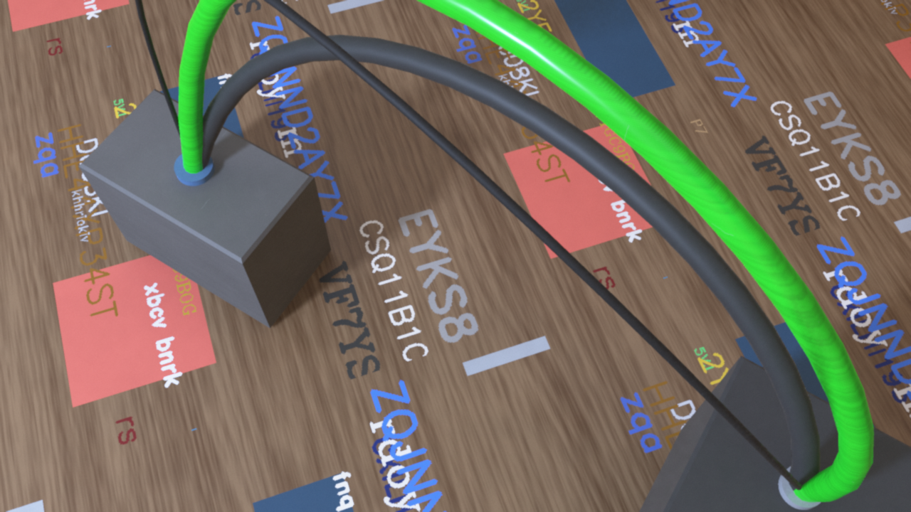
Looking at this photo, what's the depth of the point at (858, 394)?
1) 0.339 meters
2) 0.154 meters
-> 1
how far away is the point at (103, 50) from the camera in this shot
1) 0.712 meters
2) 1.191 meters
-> 1
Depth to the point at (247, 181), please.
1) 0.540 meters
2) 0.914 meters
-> 1
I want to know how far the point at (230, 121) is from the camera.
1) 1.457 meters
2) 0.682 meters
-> 2
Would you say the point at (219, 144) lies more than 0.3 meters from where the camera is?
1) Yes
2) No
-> 1
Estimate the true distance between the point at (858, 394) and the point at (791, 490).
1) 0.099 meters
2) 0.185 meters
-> 1
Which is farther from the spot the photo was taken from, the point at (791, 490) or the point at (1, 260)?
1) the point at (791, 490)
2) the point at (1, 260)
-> 2
